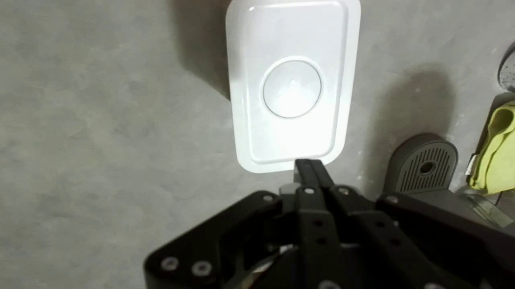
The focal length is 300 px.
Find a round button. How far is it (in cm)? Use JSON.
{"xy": [292, 87], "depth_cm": 25.0}
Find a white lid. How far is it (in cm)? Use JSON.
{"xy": [292, 36], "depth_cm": 22.9}
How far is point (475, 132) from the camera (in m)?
0.519
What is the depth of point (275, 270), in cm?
8.6
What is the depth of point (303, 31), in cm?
22.9
